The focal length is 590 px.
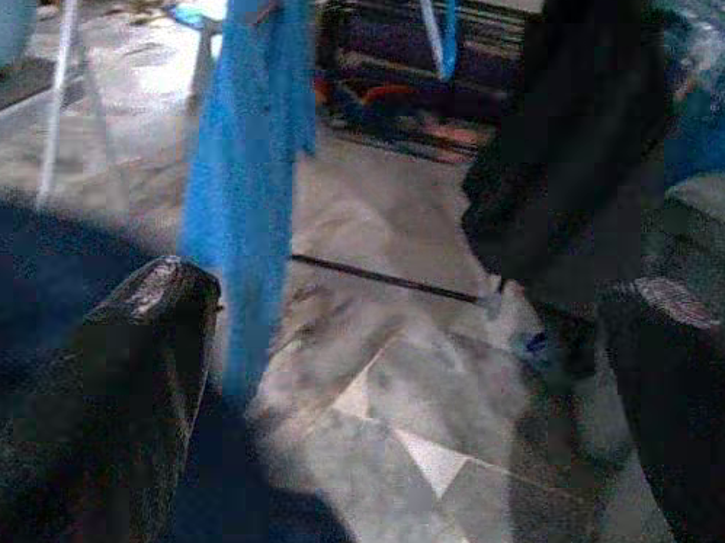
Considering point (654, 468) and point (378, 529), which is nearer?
point (654, 468)

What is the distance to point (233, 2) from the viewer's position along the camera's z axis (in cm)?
49.2

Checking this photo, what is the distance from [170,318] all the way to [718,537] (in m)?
0.073

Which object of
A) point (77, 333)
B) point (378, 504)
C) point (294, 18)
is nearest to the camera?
point (77, 333)

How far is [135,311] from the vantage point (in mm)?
76

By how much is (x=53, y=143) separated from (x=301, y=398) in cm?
58.2

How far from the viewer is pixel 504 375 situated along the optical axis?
1.111 metres

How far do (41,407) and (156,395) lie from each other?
1.4 cm

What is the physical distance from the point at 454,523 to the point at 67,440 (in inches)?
35.03

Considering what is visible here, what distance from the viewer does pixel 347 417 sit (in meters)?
0.970

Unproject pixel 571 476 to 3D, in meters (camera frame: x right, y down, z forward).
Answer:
(0.342, 0.335, 0.952)

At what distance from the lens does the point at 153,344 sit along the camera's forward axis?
0.237ft

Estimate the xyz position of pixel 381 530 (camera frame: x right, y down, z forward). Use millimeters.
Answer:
(27, 368, 830)

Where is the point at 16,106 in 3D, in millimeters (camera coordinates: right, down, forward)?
(-522, -249, 880)

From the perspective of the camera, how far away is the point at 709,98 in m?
0.795

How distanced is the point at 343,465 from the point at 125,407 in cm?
87.7

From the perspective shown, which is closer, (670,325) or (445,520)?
(670,325)

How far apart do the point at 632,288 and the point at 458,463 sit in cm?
90.4

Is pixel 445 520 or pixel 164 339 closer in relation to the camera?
pixel 164 339

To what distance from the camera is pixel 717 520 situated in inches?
2.74

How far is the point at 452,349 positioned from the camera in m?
1.147

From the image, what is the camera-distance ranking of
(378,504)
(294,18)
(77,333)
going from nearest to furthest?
(77,333), (294,18), (378,504)

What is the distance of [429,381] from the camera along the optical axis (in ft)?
3.509
